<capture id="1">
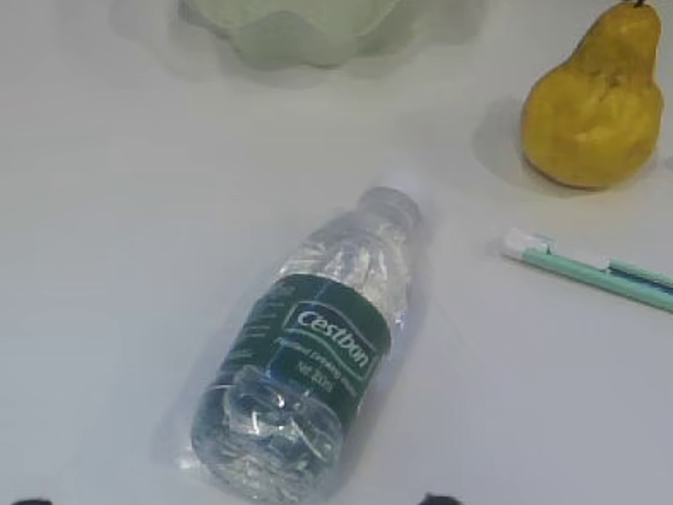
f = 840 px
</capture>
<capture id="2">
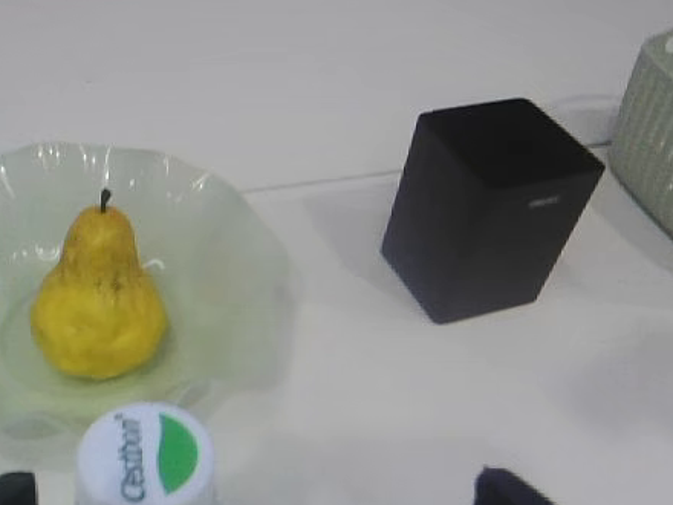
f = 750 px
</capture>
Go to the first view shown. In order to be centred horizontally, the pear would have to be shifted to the left.
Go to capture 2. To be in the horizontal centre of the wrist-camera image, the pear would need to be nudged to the right.
